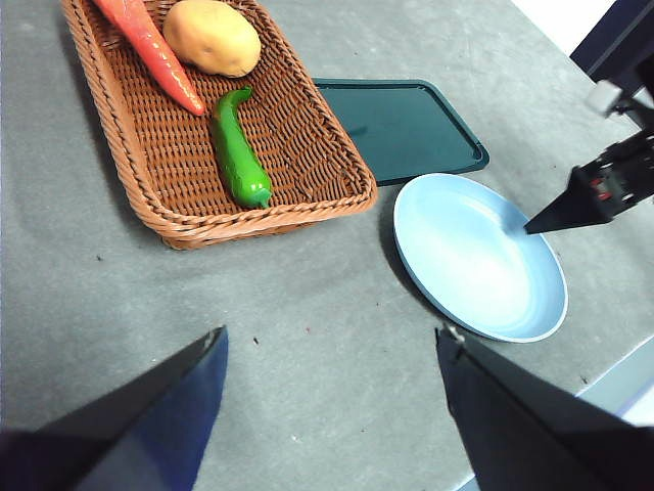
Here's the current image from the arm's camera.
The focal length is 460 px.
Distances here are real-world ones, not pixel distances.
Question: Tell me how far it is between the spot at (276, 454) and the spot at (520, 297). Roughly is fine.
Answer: 30 centimeters.

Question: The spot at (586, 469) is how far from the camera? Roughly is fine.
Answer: 7 centimeters.

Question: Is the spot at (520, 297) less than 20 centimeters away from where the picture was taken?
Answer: No.

